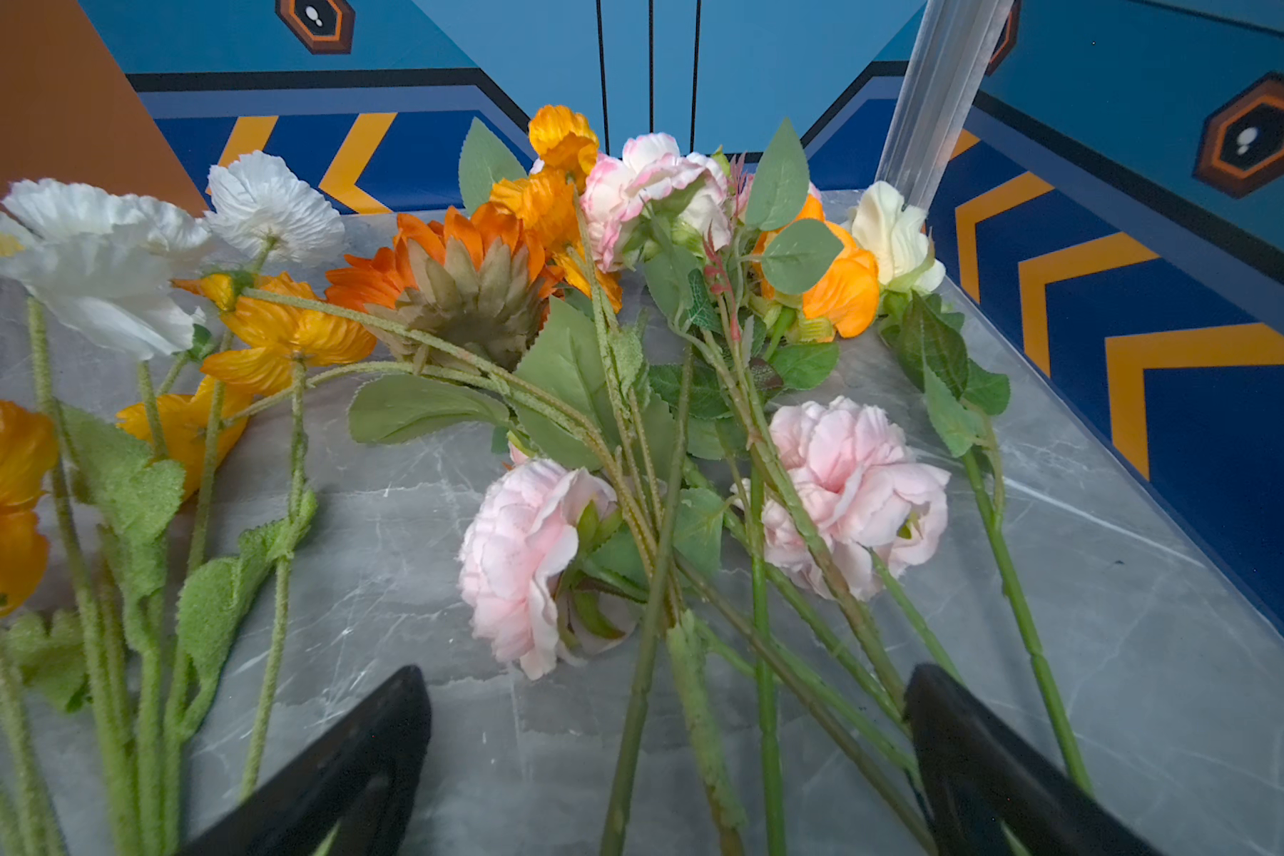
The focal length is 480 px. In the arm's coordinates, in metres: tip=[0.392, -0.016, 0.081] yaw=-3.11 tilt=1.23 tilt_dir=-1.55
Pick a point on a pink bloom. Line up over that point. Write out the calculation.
Pink bloom: at (521, 545)
Going straight down, the gripper lands at: (659, 764)
Offset right in the image ≈ -0.041 m
Offset up in the image ≈ 0.041 m
Image right, in the arm's axes = (cos(yaw), sin(yaw)) = (cos(-3.11), sin(-3.11)) = (-1.000, -0.032)
Image up, in the arm's axes = (-sin(yaw), cos(yaw)) = (0.032, -1.000)
Move = offset right × image right + offset up × image up = -0.041 × (-1.000, -0.032) + 0.041 × (0.032, -1.000) = (0.042, -0.040) m
New position = tip + move = (0.392, -0.016) + (0.042, -0.040) = (0.434, -0.056) m
Length of the move = √(0.042² + (-0.040)²) = 0.058 m
Lined up already (within 0.02 m)? 0.058 ≥ 0.02, so no
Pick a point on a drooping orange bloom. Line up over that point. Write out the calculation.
Drooping orange bloom: at (287, 334)
Going straight down, the gripper lands at: (659, 764)
Offset right in the image ≈ -0.157 m
Offset up in the image ≈ 0.135 m
Image right, in the arm's axes = (cos(yaw), sin(yaw)) = (cos(-3.11), sin(-3.11)) = (-1.000, -0.032)
Image up, in the arm's axes = (-sin(yaw), cos(yaw)) = (0.032, -1.000)
Move = offset right × image right + offset up × image up = -0.157 × (-1.000, -0.032) + 0.135 × (0.032, -1.000) = (0.161, -0.130) m
New position = tip + move = (0.392, -0.016) + (0.161, -0.130) = (0.553, -0.146) m
Length of the move = √(0.161² + (-0.130)²) = 0.207 m
Lined up already (within 0.02 m)? 0.207 ≥ 0.02, so no
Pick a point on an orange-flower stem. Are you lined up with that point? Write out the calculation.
Orange-flower stem: at (121, 827)
Going straight down, the gripper lands at: (659, 764)
Offset right in the image ≈ -0.144 m
Offset up in the image ≈ -0.013 m
Image right, in the arm's axes = (cos(yaw), sin(yaw)) = (cos(-3.11), sin(-3.11)) = (-1.000, -0.032)
Image up, in the arm's axes = (-sin(yaw), cos(yaw)) = (0.032, -1.000)
Move = offset right × image right + offset up × image up = -0.144 × (-1.000, -0.032) + (-0.013) × (0.032, -1.000) = (0.144, 0.018) m
New position = tip + move = (0.392, -0.016) + (0.144, 0.018) = (0.536, 0.002) m
Length of the move = √(0.144² + 0.018²) = 0.145 m
Lined up (within 0.02 m)? 0.145 ≥ 0.02, so no
